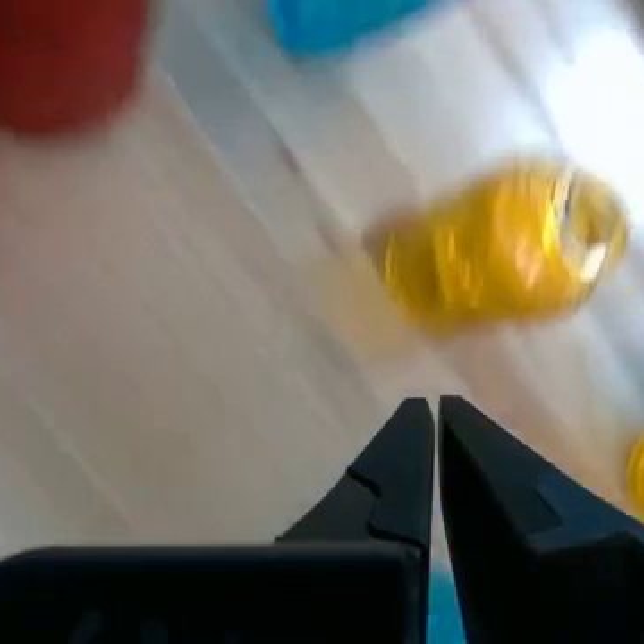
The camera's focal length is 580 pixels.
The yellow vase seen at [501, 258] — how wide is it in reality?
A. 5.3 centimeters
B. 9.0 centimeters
A. 5.3 centimeters
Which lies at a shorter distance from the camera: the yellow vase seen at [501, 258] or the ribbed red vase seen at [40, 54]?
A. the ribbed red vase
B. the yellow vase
A. the ribbed red vase
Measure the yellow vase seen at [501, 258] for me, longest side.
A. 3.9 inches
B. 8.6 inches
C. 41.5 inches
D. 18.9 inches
A. 3.9 inches
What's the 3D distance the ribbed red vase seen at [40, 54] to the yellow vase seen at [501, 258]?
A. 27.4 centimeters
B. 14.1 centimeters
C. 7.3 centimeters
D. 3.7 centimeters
B. 14.1 centimeters
